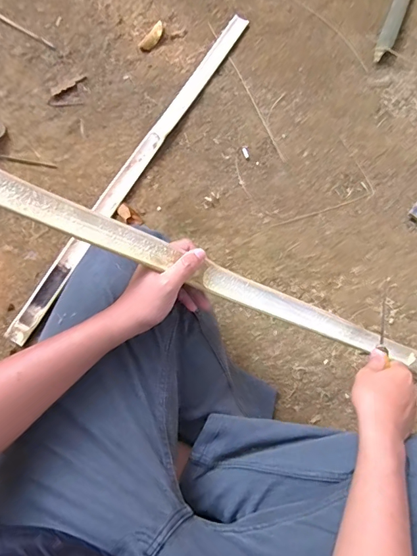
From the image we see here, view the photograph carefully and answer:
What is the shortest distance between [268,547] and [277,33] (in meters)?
1.07

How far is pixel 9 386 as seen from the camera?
42.7 cm

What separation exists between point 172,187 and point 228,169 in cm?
12.5

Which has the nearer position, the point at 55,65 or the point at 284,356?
the point at 284,356

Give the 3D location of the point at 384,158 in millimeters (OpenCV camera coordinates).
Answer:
(376, -255, 887)

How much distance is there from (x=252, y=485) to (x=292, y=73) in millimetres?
882

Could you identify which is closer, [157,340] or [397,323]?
[157,340]

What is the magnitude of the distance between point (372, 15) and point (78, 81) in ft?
2.42

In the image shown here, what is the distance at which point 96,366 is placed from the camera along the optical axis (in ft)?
1.64

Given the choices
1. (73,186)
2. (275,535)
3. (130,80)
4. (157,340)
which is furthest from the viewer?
(130,80)

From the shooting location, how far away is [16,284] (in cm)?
81.8

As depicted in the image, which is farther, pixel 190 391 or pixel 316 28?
pixel 316 28

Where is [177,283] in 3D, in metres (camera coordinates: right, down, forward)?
(-0.033, 0.007, 0.480)

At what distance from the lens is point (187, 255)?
0.49 metres

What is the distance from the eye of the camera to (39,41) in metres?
1.06

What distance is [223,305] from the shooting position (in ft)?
2.56

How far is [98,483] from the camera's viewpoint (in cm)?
44.9

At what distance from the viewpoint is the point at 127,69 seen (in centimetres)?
102.6

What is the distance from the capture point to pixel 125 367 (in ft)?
1.67

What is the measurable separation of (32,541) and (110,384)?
171 mm

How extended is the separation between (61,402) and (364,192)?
0.69 meters

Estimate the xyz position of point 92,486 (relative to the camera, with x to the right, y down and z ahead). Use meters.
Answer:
(-0.120, 0.217, 0.445)

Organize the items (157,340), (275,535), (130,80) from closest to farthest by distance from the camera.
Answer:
(275,535) < (157,340) < (130,80)
